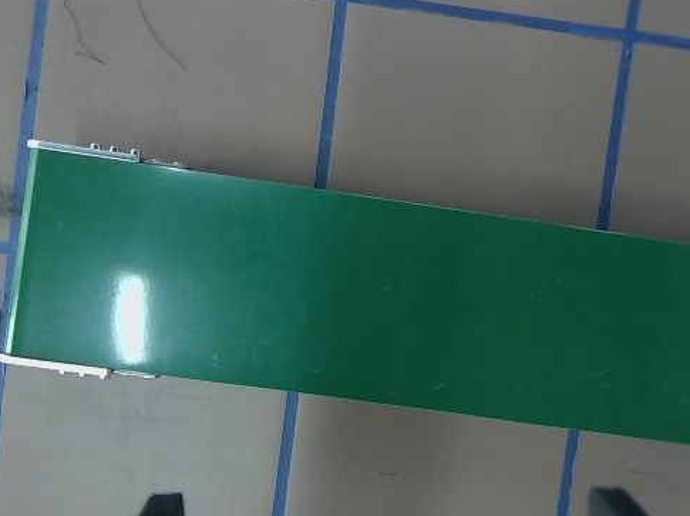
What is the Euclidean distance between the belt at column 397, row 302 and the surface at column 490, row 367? I get 3.3 in.
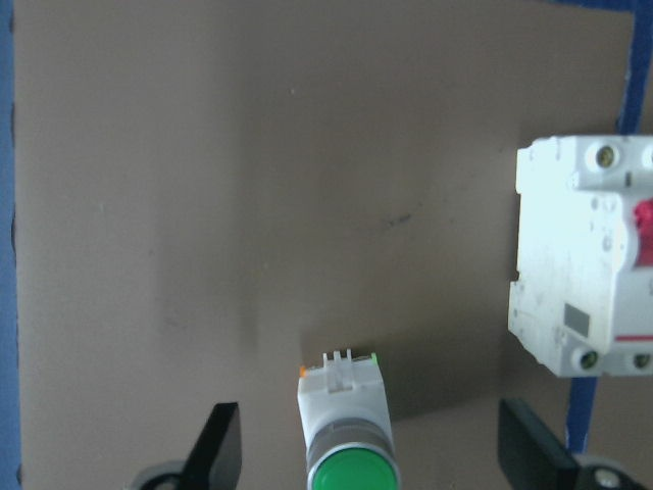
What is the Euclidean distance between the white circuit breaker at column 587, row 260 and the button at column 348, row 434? I get 3.5 in.
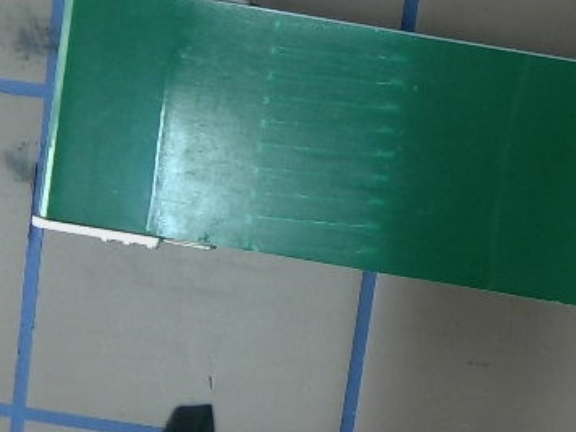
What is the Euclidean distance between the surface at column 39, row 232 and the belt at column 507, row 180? I get 13.2 in.
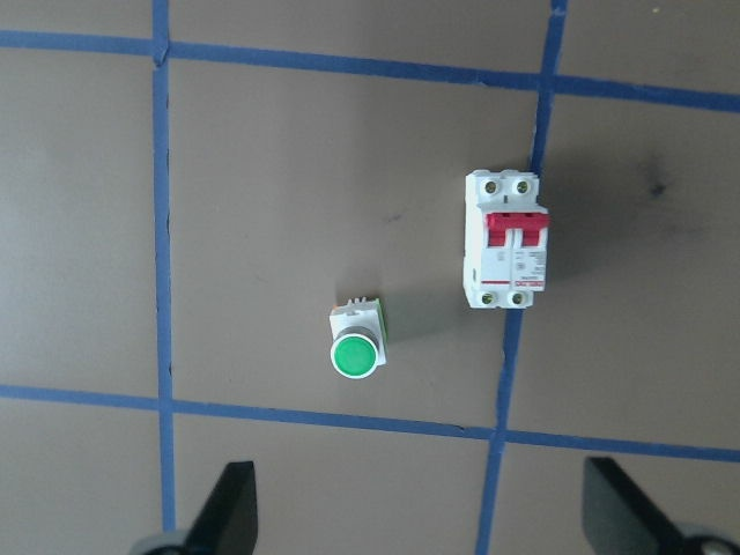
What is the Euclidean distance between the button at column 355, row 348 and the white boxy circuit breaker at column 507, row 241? I get 4.1 in.
